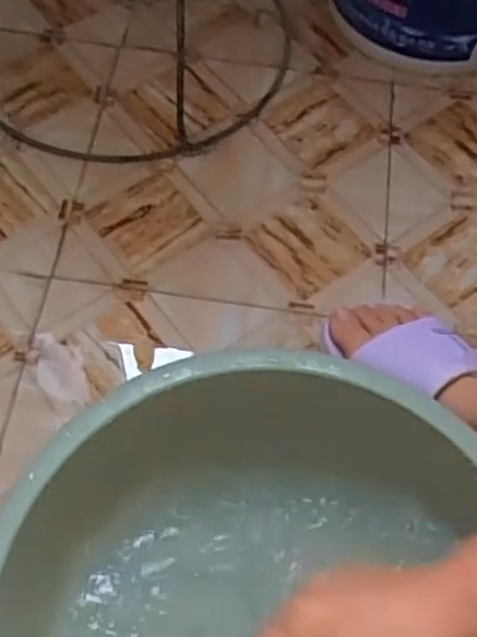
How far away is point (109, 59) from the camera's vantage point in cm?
74.4

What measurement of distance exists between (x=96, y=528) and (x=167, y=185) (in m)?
0.334

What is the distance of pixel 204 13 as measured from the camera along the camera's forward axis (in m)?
0.783

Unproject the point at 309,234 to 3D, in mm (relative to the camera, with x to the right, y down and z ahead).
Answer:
(66, -79, 664)

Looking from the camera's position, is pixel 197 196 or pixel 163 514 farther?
pixel 197 196

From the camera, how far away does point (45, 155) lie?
2.252ft

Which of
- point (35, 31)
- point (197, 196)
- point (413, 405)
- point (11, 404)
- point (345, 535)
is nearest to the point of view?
point (413, 405)

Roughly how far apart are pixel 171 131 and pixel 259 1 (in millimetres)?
215

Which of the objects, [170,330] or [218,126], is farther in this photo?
[218,126]

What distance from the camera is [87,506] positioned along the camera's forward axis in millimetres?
491

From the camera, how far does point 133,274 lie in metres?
0.631

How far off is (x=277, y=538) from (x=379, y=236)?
303 mm

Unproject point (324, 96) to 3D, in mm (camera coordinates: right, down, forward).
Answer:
(89, -231, 740)

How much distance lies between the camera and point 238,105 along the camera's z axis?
2.384 ft

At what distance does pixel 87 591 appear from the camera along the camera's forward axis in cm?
47.4

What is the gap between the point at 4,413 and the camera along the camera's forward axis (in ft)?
1.839

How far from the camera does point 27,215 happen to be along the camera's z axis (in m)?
0.653

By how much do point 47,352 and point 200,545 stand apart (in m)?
0.207

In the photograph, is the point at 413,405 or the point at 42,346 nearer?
the point at 413,405

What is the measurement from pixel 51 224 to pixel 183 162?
0.468ft

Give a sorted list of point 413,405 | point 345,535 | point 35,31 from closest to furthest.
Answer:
point 413,405 < point 345,535 < point 35,31

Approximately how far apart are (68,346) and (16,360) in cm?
4.3

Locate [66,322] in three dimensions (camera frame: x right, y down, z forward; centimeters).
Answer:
(-14.9, 0.4, 60.5)
